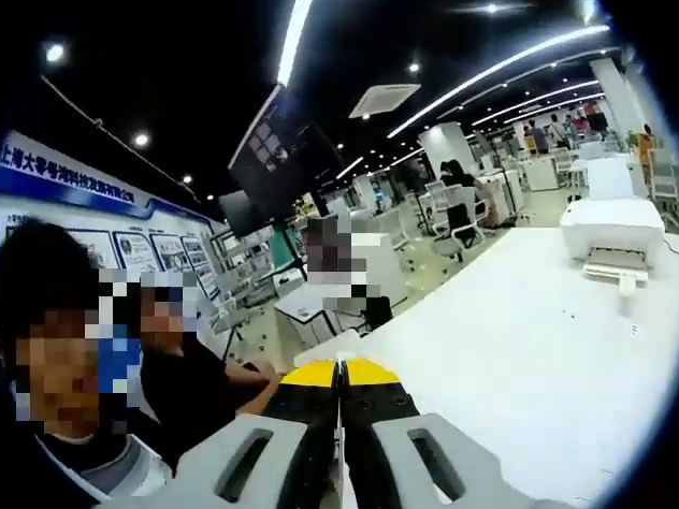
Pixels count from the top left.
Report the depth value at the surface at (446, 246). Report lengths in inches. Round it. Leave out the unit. 83
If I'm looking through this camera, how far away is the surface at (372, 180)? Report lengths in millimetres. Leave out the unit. 4899
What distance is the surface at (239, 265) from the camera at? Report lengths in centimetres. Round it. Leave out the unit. 472
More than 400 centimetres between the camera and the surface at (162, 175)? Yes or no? no
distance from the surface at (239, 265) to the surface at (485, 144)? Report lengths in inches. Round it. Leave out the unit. 208
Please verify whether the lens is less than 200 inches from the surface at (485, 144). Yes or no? yes
